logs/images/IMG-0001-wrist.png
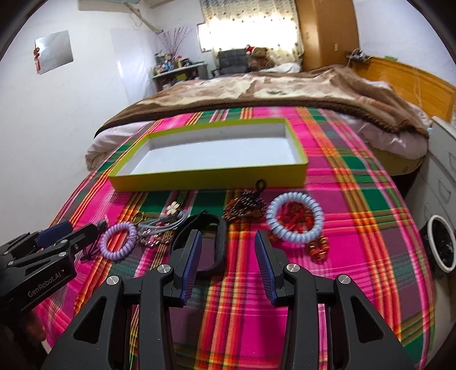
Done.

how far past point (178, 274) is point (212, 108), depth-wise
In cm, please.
51.2 centimeters
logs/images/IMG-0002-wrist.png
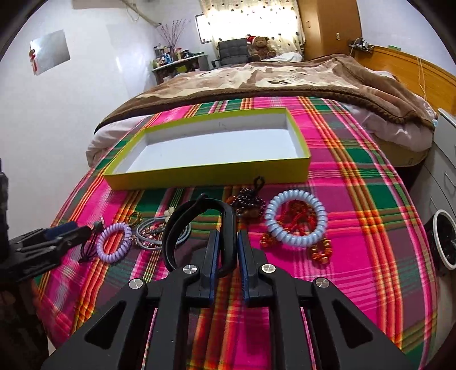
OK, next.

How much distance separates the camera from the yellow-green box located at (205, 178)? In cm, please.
19.4 centimeters
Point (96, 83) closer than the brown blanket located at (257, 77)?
No
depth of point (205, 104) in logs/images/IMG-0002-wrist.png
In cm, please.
43.5 centimeters
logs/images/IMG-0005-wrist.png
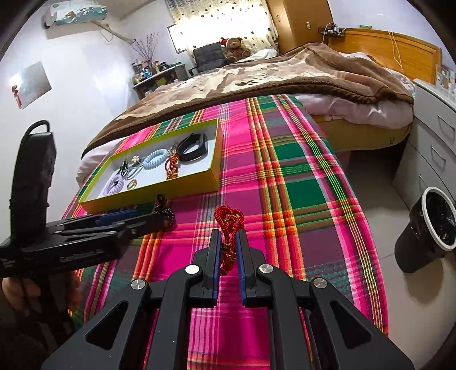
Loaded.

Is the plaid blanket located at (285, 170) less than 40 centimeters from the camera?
Yes
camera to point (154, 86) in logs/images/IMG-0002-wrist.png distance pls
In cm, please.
101.9 centimeters
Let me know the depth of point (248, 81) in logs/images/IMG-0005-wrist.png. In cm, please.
86.0 centimeters
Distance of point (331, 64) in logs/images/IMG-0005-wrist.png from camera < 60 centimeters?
No
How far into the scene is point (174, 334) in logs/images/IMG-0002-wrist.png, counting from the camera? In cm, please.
3.8 centimeters
